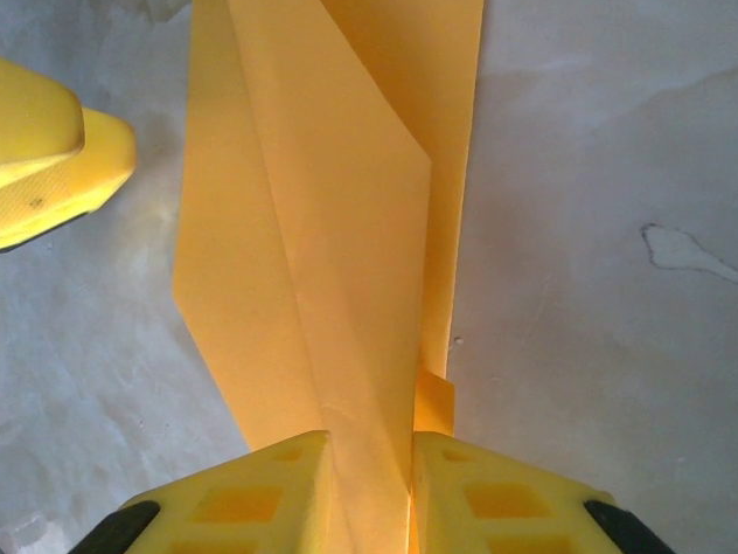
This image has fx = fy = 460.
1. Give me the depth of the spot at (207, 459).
The camera sees the spot at (207, 459) at a depth of 0.149 m.
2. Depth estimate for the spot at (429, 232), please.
The scene depth at the spot at (429, 232) is 0.102 m.
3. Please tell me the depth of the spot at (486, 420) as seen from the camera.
Along the camera's viewing axis, the spot at (486, 420) is 0.098 m out.
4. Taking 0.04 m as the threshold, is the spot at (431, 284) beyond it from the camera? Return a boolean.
true
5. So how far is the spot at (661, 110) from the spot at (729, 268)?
The distance separating the spot at (661, 110) and the spot at (729, 268) is roughly 0.029 m.
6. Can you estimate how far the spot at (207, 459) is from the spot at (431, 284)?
As the crow flies, the spot at (431, 284) to the spot at (207, 459) is 0.101 m.
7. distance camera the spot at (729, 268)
In camera coordinates, the spot at (729, 268) has a depth of 0.074 m.
